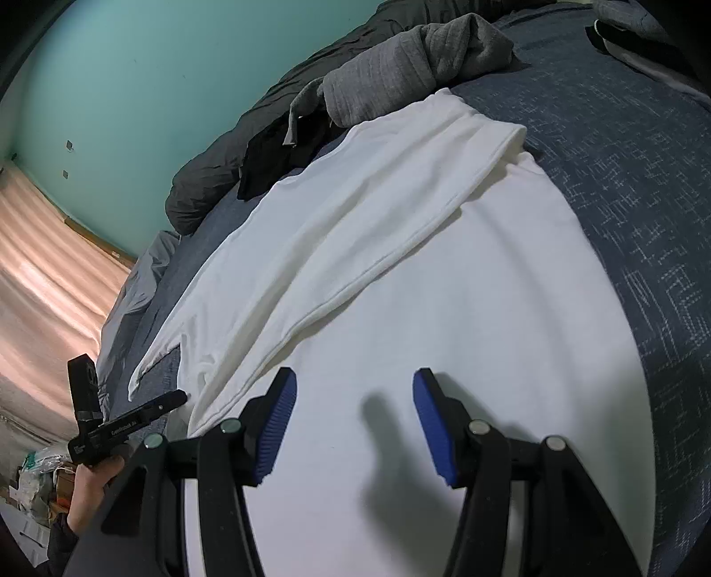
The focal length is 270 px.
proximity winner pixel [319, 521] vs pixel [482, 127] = Pixel [319, 521]
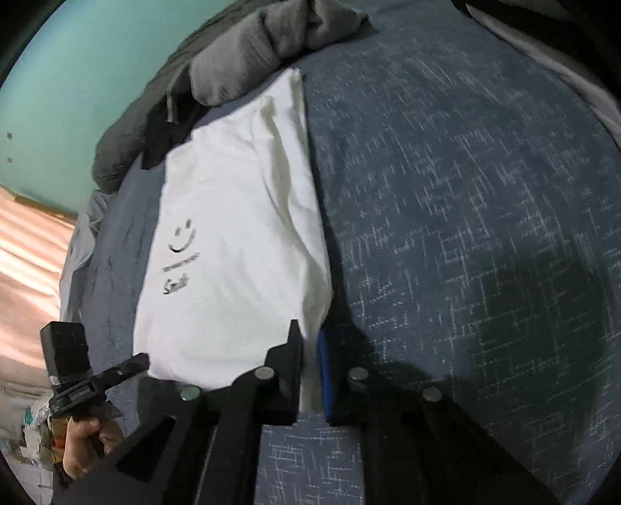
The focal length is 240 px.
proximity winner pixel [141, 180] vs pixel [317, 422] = Pixel [317, 422]
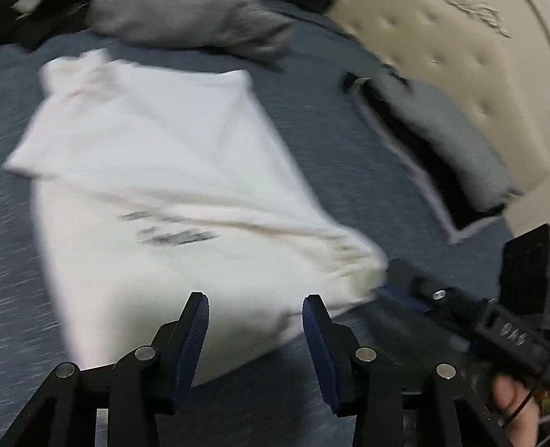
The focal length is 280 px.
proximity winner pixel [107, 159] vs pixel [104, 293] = Pixel [104, 293]
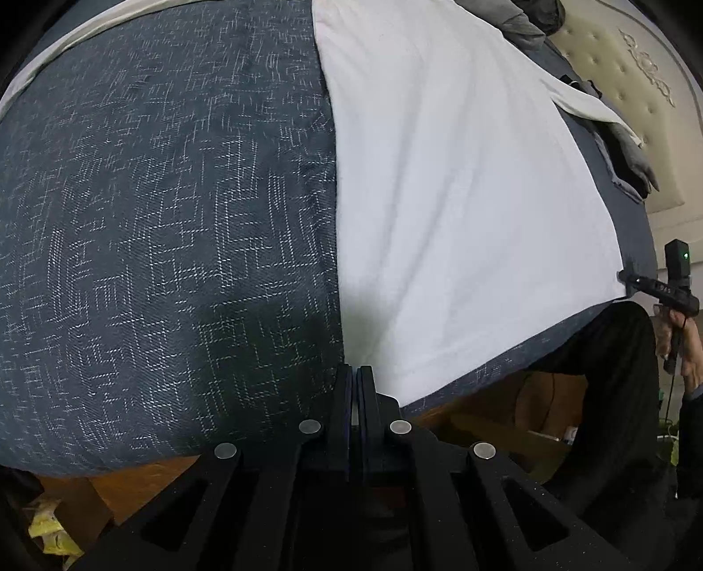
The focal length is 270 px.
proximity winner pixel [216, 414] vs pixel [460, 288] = Pixel [216, 414]
